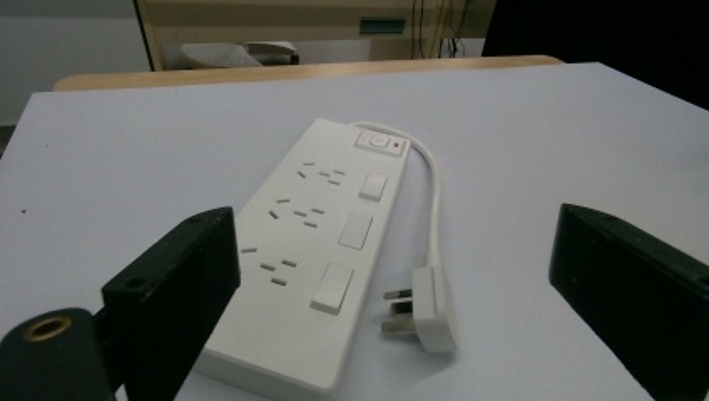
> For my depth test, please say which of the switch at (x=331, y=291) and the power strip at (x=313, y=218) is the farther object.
The power strip.
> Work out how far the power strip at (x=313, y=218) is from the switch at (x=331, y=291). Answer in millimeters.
55 mm.
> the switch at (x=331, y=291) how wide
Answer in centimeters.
1.3 cm.
